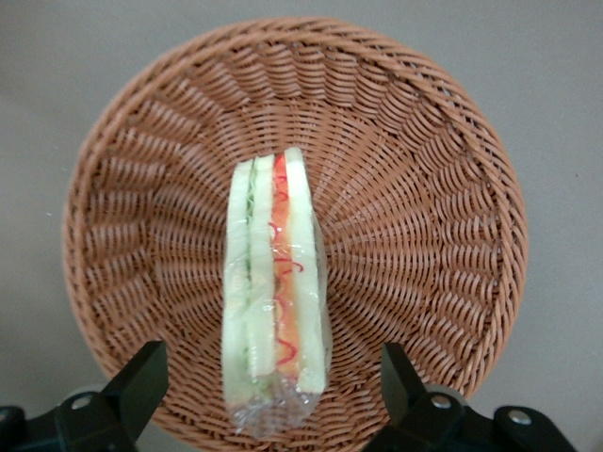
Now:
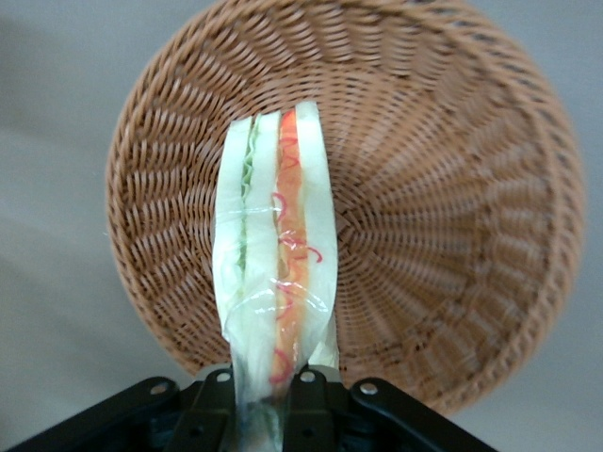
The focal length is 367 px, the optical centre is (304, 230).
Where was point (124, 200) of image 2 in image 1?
[94, 183]
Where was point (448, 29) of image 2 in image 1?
[447, 106]
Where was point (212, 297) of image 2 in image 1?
[158, 304]
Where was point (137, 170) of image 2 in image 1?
[115, 156]
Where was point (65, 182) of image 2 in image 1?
[17, 149]
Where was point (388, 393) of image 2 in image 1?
on the gripper
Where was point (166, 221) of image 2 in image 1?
[129, 215]
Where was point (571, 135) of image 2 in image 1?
[524, 218]
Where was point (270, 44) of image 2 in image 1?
[284, 73]
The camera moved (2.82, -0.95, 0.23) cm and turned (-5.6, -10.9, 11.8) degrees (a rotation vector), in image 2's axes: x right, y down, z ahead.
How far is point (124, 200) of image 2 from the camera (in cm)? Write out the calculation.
In image 1: (94, 183)
Lens distortion: small
Corrected for the turn = (94, 183) rotated by (5.6, 10.9, -11.8) degrees = (168, 186)
Parallax in x = 168 − 124 = 44 px
Pixels from centre = 168 − 304 = -136 px
Depth = (focal length × move right − pixels from centre × move ahead) ÷ parallax = (367 × 2.82 − (-136) × 0.23) ÷ 44 = (1034.94 − (-31.28)) ÷ 44 = 1066.22 ÷ 44 = 24.2 cm
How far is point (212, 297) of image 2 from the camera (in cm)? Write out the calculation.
In image 1: (158, 304)
Lens distortion: small
Corrected for the turn = (158, 304) rotated by (5.6, 10.9, -11.8) degrees = (248, 284)
Parallax in x = 248 − 212 = 36 px
Pixels from centre = 248 − 304 = -56 px
Depth = (focal length × move right − pixels from centre × move ahead) ÷ parallax = (367 × 2.82 − (-56) × 0.23) ÷ 36 = (1034.94 − (-12.88)) ÷ 36 = 1047.82 ÷ 36 = 29.1 cm
